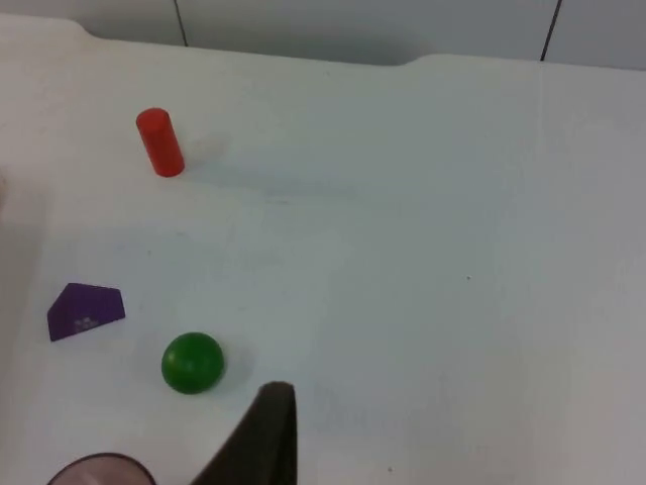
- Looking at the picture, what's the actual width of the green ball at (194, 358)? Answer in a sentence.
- That'd be about 4.4 centimetres.
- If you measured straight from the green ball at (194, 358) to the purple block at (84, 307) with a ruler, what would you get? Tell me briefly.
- About 12.5 centimetres.
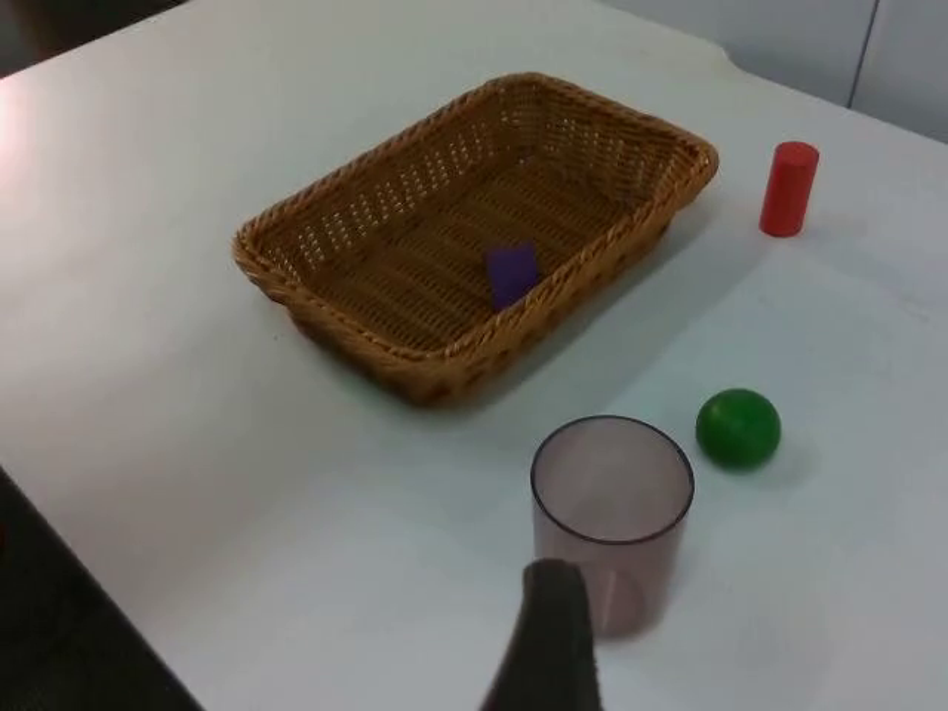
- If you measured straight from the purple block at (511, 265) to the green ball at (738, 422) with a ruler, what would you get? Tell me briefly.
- About 18.4 centimetres.
